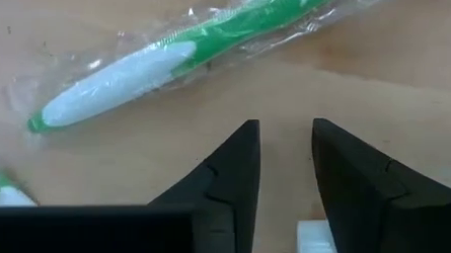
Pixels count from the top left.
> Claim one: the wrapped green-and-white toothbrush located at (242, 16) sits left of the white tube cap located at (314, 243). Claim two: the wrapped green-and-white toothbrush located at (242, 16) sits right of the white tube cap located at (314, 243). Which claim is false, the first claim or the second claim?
the second claim
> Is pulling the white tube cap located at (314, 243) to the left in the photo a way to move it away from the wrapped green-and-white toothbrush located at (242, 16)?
no
